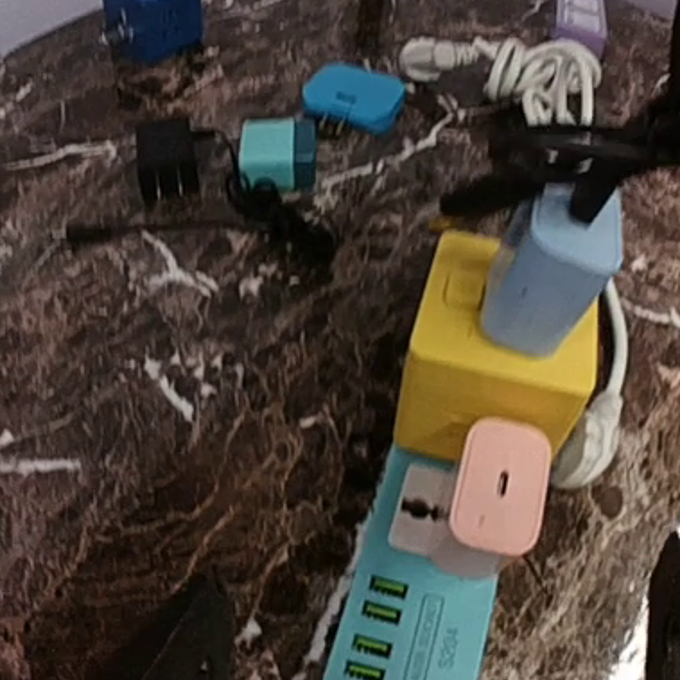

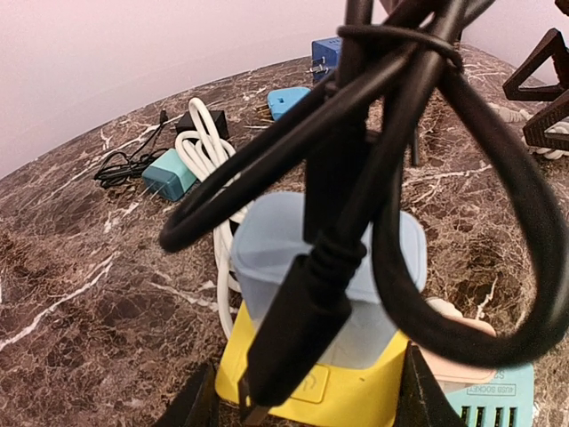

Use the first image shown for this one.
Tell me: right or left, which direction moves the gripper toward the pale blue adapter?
right
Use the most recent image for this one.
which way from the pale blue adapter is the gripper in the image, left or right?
right
